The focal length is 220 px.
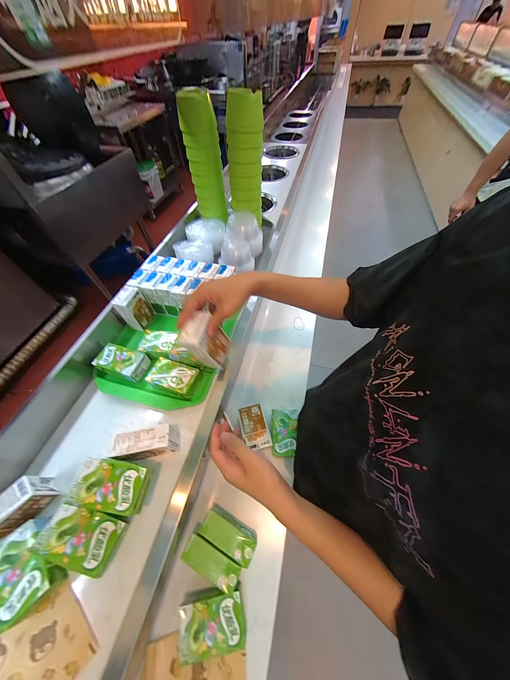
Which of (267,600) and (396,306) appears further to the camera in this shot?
(267,600)

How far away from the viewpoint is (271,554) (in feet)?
1.549

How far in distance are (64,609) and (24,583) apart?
7.3 cm

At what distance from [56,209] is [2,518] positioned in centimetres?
175.3

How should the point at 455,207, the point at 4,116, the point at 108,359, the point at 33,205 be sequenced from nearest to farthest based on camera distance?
1. the point at 108,359
2. the point at 33,205
3. the point at 455,207
4. the point at 4,116

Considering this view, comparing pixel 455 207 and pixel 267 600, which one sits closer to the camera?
pixel 267 600

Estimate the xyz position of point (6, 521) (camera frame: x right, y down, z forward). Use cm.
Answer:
(-40.3, 29.3, 34.9)

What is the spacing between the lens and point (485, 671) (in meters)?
0.143

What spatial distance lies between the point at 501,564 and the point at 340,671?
1.669 metres

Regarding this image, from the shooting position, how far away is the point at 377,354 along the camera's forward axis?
28.8 centimetres

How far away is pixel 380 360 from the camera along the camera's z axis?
0.271m

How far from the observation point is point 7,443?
1.479 ft

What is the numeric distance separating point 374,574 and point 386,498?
13.3 centimetres

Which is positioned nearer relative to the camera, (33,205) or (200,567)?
(200,567)

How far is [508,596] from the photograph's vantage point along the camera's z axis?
12.7 cm

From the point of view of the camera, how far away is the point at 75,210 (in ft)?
4.902

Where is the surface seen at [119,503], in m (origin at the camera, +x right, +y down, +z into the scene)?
(-0.208, 0.252, 0.331)

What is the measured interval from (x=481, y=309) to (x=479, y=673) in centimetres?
26.0

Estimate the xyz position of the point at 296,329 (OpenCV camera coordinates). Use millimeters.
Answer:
(143, -36, 747)

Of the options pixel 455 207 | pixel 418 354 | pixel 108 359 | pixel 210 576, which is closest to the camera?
pixel 418 354

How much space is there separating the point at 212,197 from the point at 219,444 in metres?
0.812

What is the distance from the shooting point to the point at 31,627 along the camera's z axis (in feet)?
1.047

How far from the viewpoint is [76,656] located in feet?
0.990
